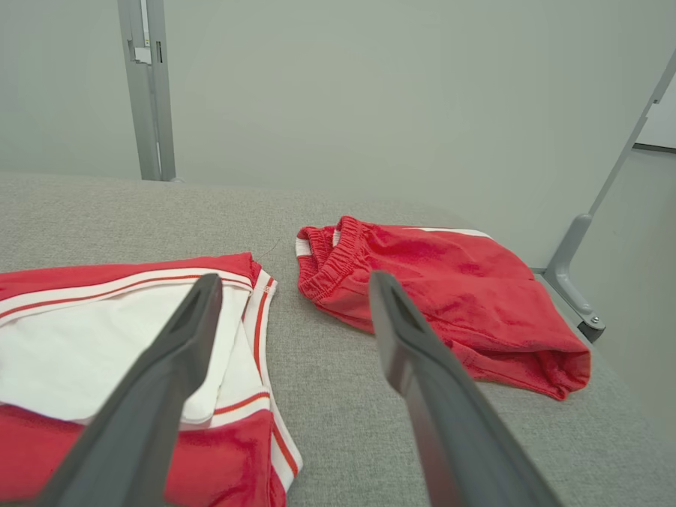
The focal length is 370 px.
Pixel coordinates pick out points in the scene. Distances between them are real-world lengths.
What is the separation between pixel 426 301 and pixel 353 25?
22.26 inches

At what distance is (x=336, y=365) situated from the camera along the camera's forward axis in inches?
9.82

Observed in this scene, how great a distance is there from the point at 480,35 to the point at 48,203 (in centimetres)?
73.5

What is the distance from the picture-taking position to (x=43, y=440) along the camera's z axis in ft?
0.507

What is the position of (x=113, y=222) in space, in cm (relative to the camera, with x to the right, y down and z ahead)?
(-21.6, -3.0, 32.8)

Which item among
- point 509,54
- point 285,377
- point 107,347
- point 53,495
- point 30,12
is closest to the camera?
point 53,495

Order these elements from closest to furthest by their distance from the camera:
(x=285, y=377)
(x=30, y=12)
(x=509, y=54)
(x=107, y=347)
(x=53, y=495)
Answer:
1. (x=53, y=495)
2. (x=107, y=347)
3. (x=285, y=377)
4. (x=30, y=12)
5. (x=509, y=54)

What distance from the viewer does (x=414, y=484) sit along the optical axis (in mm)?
204

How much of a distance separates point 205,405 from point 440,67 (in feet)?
2.356

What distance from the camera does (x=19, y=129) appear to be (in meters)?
0.609

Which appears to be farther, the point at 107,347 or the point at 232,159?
the point at 232,159

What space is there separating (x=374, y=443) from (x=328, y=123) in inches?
24.88

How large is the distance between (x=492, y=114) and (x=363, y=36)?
30.8 centimetres

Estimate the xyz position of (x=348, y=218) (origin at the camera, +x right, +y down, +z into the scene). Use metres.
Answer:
(0.008, -0.030, 0.324)

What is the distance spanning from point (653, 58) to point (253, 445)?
3.311 feet

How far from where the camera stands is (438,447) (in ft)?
0.222

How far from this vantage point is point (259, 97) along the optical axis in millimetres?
678

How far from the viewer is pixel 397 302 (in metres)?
0.095

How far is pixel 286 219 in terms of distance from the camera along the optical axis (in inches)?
15.55

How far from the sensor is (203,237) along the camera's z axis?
1.089 ft

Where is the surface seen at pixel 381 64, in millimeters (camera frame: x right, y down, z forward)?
(77, -344, 685)

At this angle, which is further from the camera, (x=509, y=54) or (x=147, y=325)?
(x=509, y=54)

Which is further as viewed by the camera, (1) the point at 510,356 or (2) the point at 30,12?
(2) the point at 30,12
